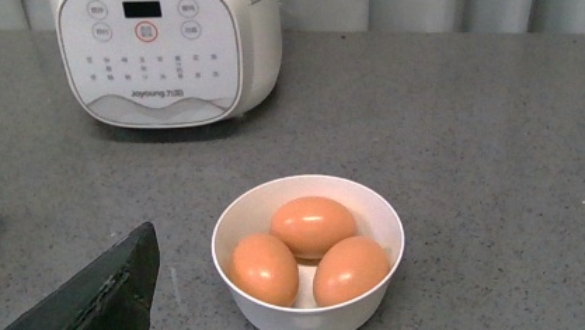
### Self-check: in my camera frame, up or down to aim at the bowl at (299, 323)? Answer in a sentence.
Shift down, then it points at the bowl at (299, 323).

### How far sideways must you move the gripper to be aligned with the bowl at (299, 323)? Answer in a sentence.
It comes to 2.6cm left.

### Please report the up or down distance, in the wrist camera image, between the gripper's pointing line and the egg at (352, 266). Answer in a sentence.
You need 17.5cm down.

### If we only count the gripper's forward direction, how far is the egg at (352, 266) from the fingertips? Tell me briefly.
16.6cm more.

